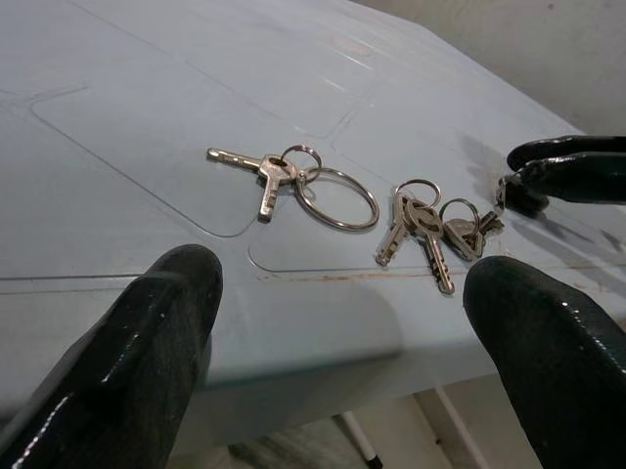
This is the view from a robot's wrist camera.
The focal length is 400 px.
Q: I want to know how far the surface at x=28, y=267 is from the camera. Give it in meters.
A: 0.104 m
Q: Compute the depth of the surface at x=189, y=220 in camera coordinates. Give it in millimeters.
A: 139 mm
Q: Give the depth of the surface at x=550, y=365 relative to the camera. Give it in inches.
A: 2.8 in
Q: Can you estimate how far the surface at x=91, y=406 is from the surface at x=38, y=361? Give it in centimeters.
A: 4.4 cm
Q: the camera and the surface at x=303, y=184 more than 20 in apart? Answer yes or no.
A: no
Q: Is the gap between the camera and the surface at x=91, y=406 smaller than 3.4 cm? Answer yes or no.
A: no
